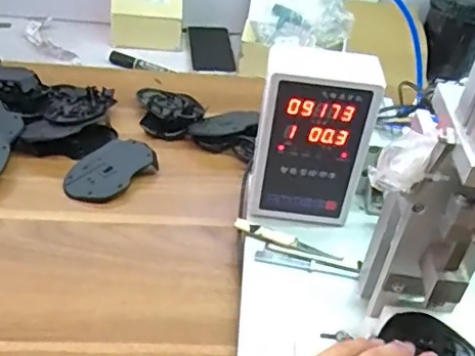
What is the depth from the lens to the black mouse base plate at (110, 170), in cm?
68.1
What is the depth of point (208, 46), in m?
1.013
